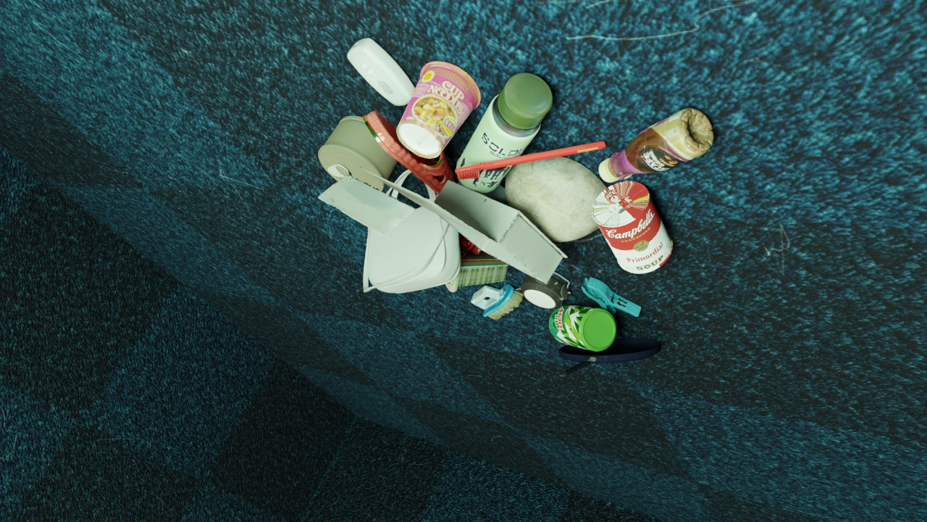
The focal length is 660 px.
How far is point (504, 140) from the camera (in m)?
0.91
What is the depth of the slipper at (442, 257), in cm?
138.2
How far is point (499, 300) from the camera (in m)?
1.43
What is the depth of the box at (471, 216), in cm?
98.2
